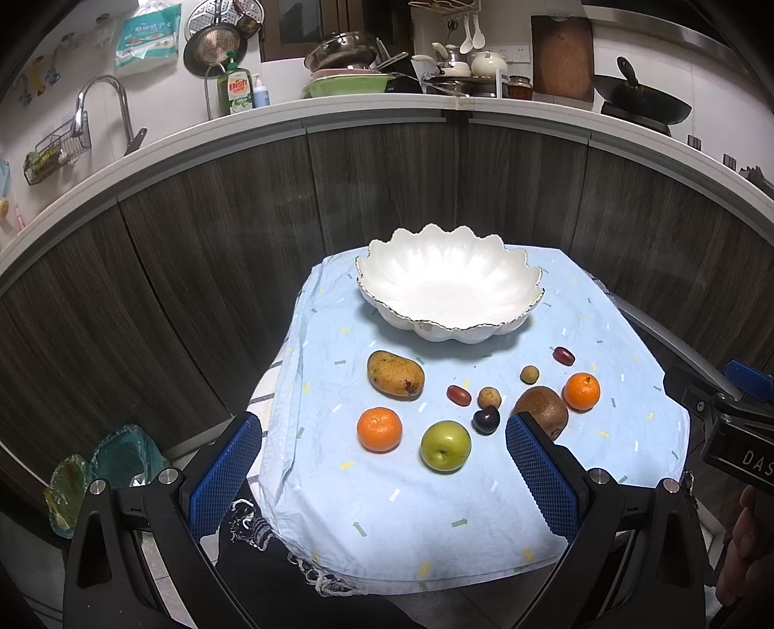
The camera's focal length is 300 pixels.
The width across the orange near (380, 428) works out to 4.3 cm.
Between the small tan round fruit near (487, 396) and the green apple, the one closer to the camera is the green apple.
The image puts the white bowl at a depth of 50.2 cm.
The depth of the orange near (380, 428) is 26.9 cm.
